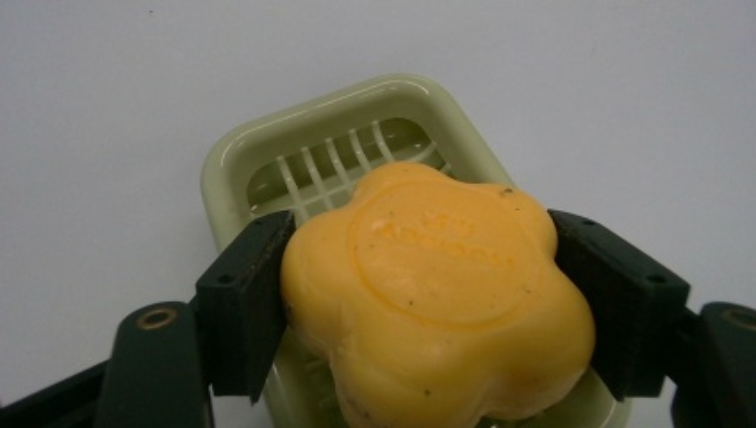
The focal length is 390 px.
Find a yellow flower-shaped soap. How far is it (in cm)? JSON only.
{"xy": [437, 307], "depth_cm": 6.5}
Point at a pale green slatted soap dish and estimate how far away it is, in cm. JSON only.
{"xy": [289, 161], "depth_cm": 13.1}
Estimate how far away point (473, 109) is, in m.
0.165
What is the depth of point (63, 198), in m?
0.149
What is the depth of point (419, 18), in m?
0.187
